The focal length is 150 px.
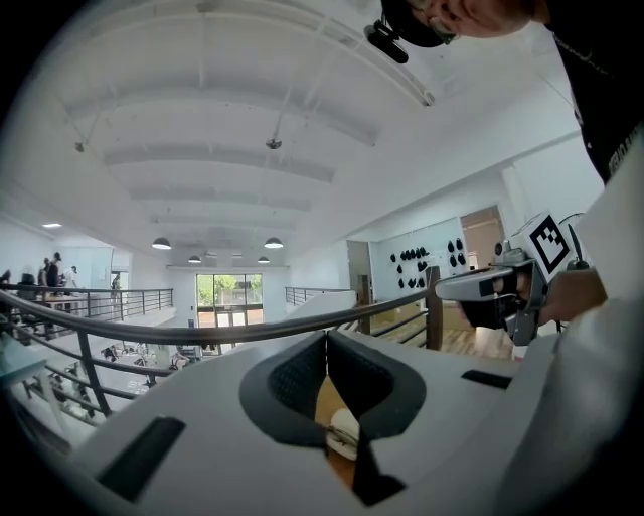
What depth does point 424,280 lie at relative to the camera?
3.411 meters

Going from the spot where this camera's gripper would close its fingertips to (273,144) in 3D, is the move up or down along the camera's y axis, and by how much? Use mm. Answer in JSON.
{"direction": "up", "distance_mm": 1429}

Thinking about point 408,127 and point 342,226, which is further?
point 342,226

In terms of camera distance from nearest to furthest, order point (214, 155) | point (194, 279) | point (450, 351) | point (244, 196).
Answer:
1. point (450, 351)
2. point (214, 155)
3. point (244, 196)
4. point (194, 279)

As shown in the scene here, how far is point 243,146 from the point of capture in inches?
91.92

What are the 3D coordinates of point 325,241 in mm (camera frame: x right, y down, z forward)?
(38, -427, 4001)

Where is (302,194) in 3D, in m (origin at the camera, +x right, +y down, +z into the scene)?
(-0.628, -1.838, 4.184)

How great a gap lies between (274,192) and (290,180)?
0.714 metres

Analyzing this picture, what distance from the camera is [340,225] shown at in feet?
11.382

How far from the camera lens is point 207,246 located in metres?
5.486

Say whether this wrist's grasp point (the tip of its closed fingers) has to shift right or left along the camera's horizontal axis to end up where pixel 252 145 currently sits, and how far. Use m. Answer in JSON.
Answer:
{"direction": "left", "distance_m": 1.385}

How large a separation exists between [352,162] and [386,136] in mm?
944

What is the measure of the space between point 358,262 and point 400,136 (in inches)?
126.33

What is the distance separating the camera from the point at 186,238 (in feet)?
15.652

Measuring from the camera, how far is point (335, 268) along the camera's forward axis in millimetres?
3882

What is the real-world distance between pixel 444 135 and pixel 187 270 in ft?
28.643

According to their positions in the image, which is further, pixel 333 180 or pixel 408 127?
pixel 333 180

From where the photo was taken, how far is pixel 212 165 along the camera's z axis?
2.559 m

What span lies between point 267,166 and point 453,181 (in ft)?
10.765

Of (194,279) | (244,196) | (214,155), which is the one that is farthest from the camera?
(194,279)

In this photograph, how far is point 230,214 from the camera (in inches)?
176.69

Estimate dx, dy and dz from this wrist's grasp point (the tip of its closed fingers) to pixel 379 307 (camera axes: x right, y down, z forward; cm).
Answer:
(39.9, 31.6, 93.5)

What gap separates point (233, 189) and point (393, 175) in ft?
12.625

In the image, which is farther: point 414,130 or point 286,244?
point 286,244

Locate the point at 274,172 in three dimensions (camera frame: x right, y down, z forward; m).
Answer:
(-1.156, -1.964, 3.170)

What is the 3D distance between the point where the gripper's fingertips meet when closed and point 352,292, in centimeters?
284.2

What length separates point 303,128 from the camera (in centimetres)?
211.2
